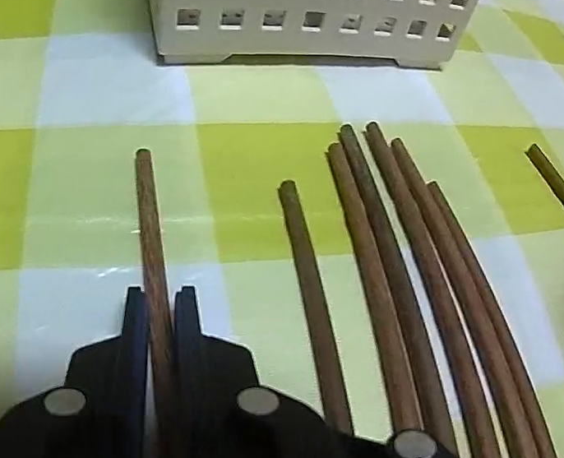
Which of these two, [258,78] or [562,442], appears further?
[258,78]

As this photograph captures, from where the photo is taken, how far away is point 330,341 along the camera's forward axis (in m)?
0.138

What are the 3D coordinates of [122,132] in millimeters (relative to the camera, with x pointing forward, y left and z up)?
(167, 54, 33)

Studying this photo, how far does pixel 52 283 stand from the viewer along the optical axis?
5.10 inches

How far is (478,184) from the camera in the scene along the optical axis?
19.3 centimetres

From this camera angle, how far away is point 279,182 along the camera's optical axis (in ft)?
0.558

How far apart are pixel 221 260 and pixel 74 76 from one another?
9.7cm

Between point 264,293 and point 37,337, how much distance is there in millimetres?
64

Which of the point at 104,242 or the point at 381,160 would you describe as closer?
the point at 104,242

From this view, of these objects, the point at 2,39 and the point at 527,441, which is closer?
the point at 527,441

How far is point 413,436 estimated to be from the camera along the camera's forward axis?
79 mm

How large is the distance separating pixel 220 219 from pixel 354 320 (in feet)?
0.167

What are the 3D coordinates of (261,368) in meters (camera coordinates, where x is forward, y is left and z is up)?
(0.131, 0.004, -0.037)

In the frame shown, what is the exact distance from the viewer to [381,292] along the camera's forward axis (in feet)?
0.492

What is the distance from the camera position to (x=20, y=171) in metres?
0.148

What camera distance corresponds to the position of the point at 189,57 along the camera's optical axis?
19.3cm

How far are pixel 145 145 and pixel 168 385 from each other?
0.083m
